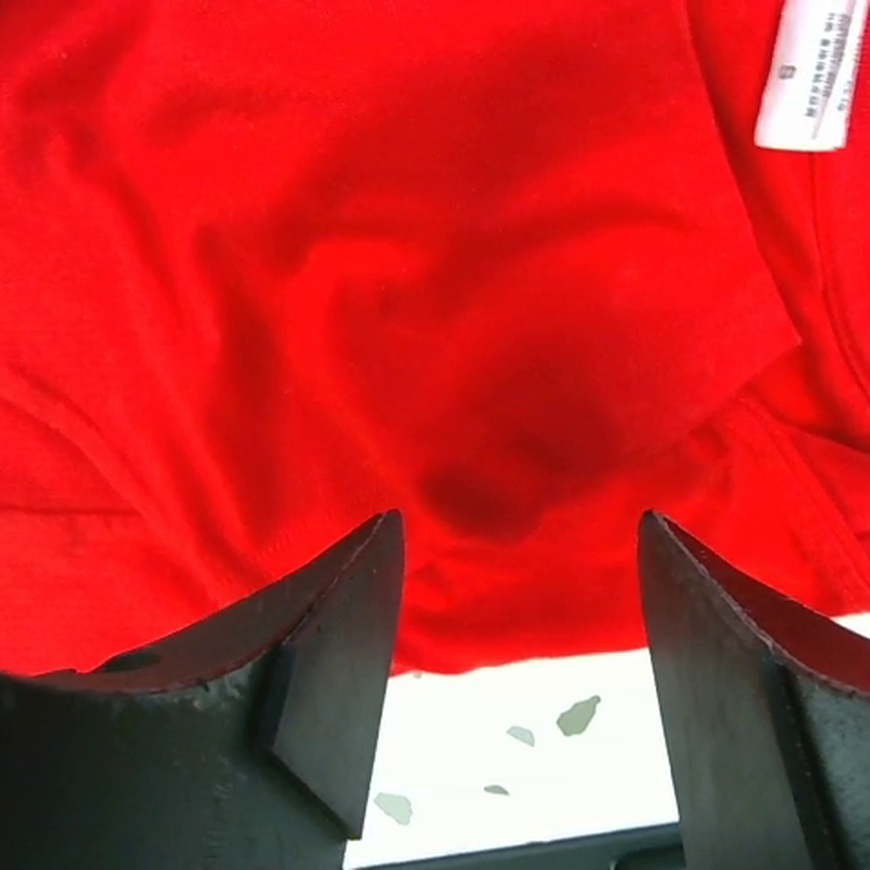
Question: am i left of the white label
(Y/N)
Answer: Y

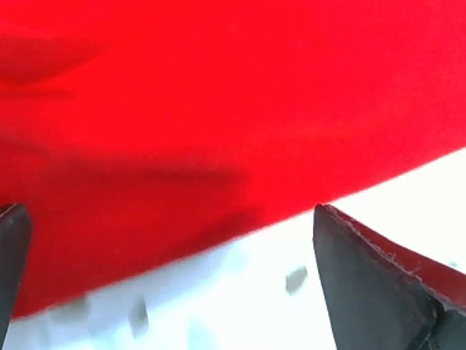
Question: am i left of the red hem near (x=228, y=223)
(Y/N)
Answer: Y

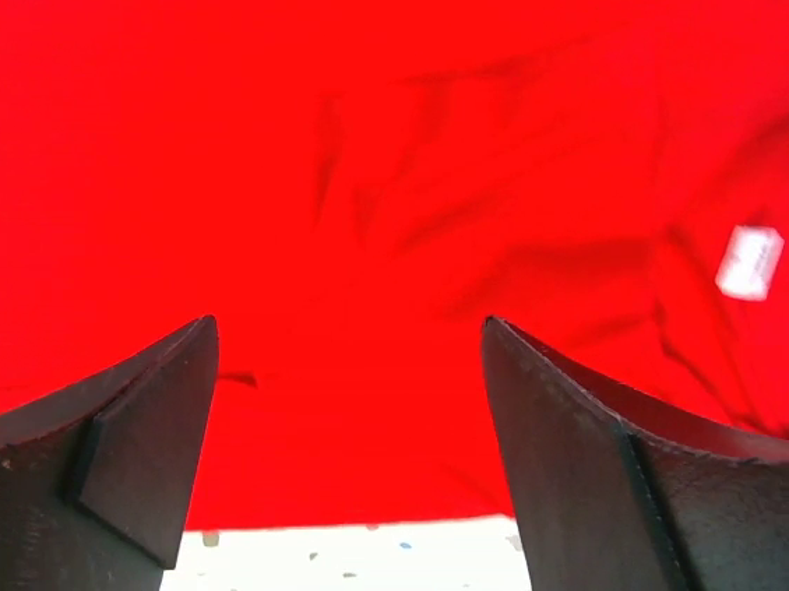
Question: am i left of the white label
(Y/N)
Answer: Y

